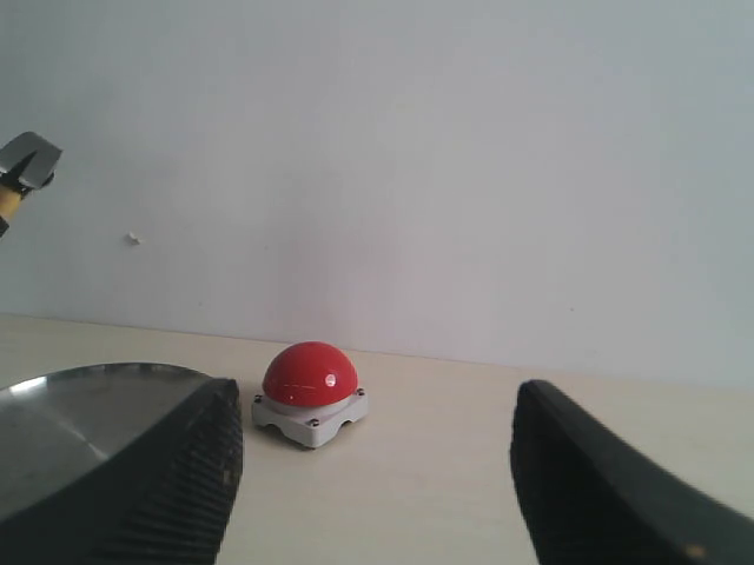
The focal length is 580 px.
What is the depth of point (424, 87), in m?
0.622
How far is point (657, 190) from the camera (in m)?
0.606
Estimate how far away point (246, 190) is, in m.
0.696
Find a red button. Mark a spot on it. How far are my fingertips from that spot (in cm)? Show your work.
Where the fingertips would meet: pixel (382, 423), depth ≈ 12.0 cm
Red button: pixel (312, 373), depth ≈ 52.7 cm
Ahead = object depth − fingertip depth = 52.7 − 12.0 = 40.7 cm
Right of the fingertips ≈ -5.8 cm
Down from the fingertips ≈ 6.9 cm
Total distance = √(ahead² + right² + down²) = √(40.7² + (-5.8)² + 6.9²) = 41.7 cm
